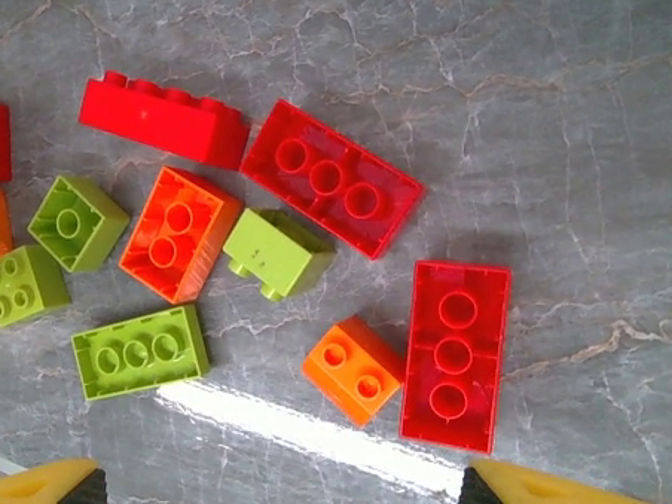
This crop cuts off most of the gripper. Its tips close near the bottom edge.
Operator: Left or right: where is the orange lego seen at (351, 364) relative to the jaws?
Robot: right
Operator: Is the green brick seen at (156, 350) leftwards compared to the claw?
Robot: yes
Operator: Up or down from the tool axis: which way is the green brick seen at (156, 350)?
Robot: down
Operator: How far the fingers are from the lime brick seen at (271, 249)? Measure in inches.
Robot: approx. 5.0 inches
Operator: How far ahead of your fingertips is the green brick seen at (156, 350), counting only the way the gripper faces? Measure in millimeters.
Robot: approx. 147 millimeters
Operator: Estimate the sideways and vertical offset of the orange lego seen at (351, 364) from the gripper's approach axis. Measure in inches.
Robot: right: 1.0 inches; down: 1.9 inches
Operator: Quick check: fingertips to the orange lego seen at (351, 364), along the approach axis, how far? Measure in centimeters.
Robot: approx. 10.2 centimeters
